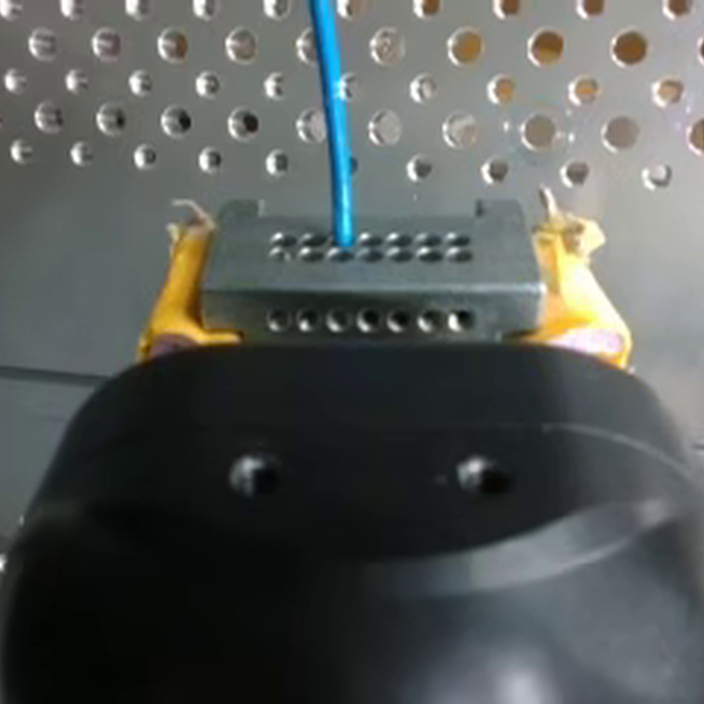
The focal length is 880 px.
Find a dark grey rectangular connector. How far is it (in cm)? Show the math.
Location: (438, 277)
Edges: (206, 272), (541, 272)
Size in the image = 541 - 206 = 335 px
Real size ~ 4.7 cm
Distance from the camera = focal length * real size / size in the image = 880 * 4.7 / 335 = 12.3 cm
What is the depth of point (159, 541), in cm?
7.3
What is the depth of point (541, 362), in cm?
9.0
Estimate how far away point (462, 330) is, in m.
0.13
